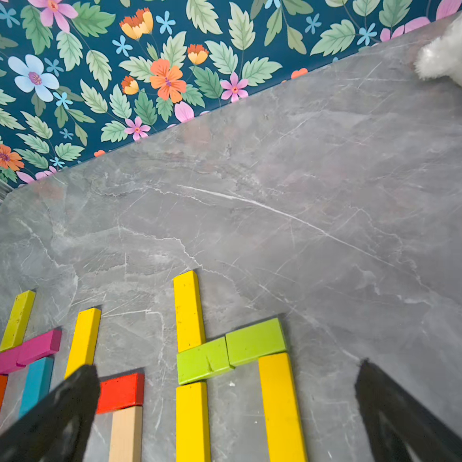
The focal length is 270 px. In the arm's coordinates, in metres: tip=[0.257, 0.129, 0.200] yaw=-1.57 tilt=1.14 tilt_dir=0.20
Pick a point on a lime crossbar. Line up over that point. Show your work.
Lime crossbar: at (228, 353)
Spot straight below the gripper: (305, 415)
Gap right in the picture ~ -0.066 m
Gap up in the picture ~ 0.052 m
Picture right, in the arm's axes = (cos(yaw), sin(yaw)) = (cos(-1.57), sin(-1.57)) = (0.001, -1.000)
Picture up, in the arm's axes = (-sin(yaw), cos(yaw)) = (1.000, 0.001)
Move = gap right * picture right + gap up * picture up = -0.066 * (0.001, -1.000) + 0.052 * (1.000, 0.001) = (0.052, 0.066) m
New position = tip + move = (0.257, 0.129) + (0.052, 0.066) = (0.309, 0.195) m
Distance to move = sqrt(0.052**2 + 0.066**2) = 0.084 m
Lined up before the move (within 0.02 m)? 0.084 >= 0.02, so no
